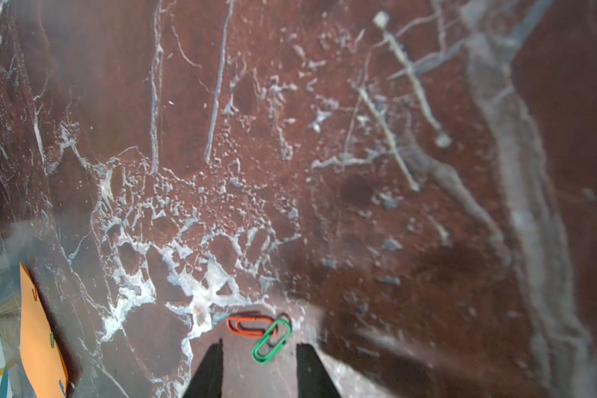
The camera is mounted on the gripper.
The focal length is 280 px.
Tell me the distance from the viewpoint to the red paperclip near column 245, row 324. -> approx. 12.2 cm
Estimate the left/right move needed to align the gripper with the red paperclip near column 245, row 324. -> 0.6 cm left
